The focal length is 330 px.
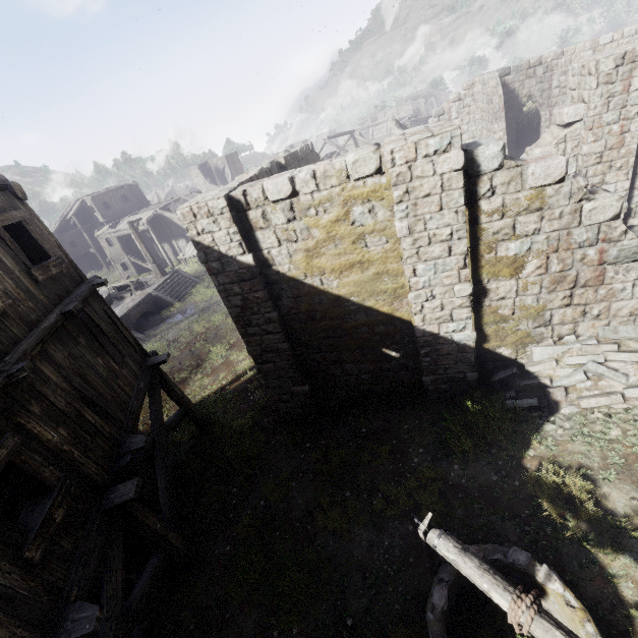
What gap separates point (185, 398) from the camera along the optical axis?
11.3 metres

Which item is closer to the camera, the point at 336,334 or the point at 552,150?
the point at 336,334

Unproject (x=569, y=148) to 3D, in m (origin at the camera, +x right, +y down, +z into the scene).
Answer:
(7.51, -5.14, 9.84)

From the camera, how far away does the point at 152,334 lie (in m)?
21.9

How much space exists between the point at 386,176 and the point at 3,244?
7.67m

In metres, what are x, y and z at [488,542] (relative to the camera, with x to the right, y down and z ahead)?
(3.01, 3.97, 5.76)

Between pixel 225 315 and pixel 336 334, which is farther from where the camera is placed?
pixel 225 315

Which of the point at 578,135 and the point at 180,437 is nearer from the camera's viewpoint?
the point at 578,135

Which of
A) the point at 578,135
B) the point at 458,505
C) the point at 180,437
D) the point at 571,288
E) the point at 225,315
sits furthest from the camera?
the point at 225,315

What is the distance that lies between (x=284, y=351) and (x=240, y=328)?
138 centimetres

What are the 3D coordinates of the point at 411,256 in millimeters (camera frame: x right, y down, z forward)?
(1968, -1323, 6948)

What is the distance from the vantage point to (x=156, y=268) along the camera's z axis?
87.2ft

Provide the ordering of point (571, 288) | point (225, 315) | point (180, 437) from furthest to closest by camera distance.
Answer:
1. point (225, 315)
2. point (180, 437)
3. point (571, 288)

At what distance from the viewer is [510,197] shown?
20.7 feet

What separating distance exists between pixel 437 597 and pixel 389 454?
3965 mm

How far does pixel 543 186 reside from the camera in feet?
20.1

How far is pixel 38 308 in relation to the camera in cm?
667

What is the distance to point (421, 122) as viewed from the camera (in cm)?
4728

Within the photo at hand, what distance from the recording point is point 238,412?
508 inches

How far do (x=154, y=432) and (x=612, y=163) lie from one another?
15.3 metres

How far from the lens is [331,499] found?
815 centimetres

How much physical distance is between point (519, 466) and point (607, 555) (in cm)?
183

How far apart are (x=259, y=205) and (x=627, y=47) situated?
10206 mm
